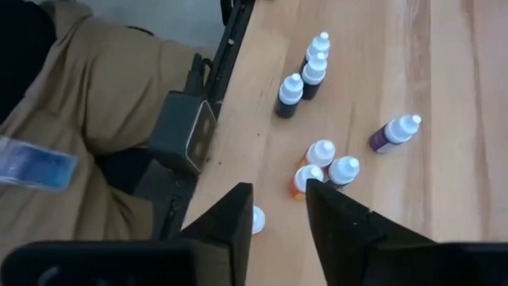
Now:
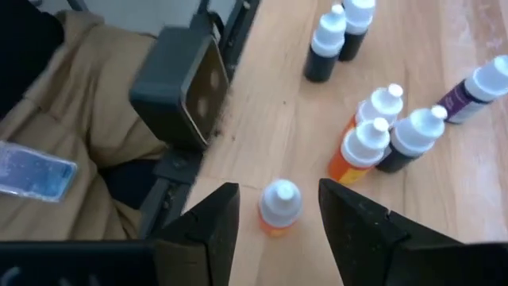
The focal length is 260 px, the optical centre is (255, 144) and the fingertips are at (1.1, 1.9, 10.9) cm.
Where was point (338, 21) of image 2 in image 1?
[297, 84]
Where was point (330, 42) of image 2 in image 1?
[292, 96]
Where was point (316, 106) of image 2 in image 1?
[282, 138]
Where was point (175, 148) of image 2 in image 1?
[177, 172]
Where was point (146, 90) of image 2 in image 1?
[161, 145]
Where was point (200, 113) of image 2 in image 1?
[196, 153]
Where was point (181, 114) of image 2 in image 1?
[184, 160]
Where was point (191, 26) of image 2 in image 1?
[187, 86]
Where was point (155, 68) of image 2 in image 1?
[165, 129]
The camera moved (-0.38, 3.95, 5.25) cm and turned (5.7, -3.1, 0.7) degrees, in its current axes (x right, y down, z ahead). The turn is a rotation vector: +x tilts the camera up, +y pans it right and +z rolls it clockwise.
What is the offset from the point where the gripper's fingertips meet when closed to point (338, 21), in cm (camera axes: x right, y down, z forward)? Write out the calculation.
Same point in image 1: (297, 84)
Lens distortion: small
Without the rotation = (297, 84) rotated by (-5.7, 3.1, -0.7) degrees = (310, 110)
Parallax in y = 110 - 21 = 89 px
Pixels from centre = 110 - 144 = -34 px
Depth = (focal length * move down - pixels from centre * move ahead) / parallax = (260 * 3.95 - (-34) * 5.25) / 89 = (1027 - (-178.5)) / 89 = 1205.5 / 89 = 13.5 cm
Right of the camera = (x - centre x) * depth / focal length = (338 - 255) * 13.5 / 260 = 4.3 cm
Down from the camera = (y - centre y) * depth / focal length = (21 - 144) * 13.5 / 260 = -6.4 cm
Offset = (right, down, depth) - fingertips = (4.3, -6.4, 13.5) - (1.1, 1.9, 10.9) = (3.2, -8.3, 2.6) cm
Would the fingertips close on that exact spot? no
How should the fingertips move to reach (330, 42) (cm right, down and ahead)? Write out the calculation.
Same point in image 1: (292, 96)
Lens distortion: small
Without the rotation = (292, 96) rotated by (-5.7, 3.1, -0.7) degrees = (305, 122)
Parallax in y = 122 - 42 = 80 px
Pixels from centre = 122 - 144 = -22 px
Depth = (focal length * move down - pixels from centre * move ahead) / parallax = (260 * 3.95 - (-22) * 5.25) / 80 = (1027 - (-115.5)) / 80 = 1142.5 / 80 = 14.3 cm
Right of the camera = (x - centre x) * depth / focal length = (330 - 255) * 14.3 / 260 = 4.1 cm
Down from the camera = (y - centre y) * depth / focal length = (42 - 144) * 14.3 / 260 = -5.6 cm
Offset = (right, down, depth) - fingertips = (4.1, -5.6, 14.3) - (1.1, 1.9, 10.9) = (3.0, -7.5, 3.4) cm
Would the fingertips close on that exact spot? no
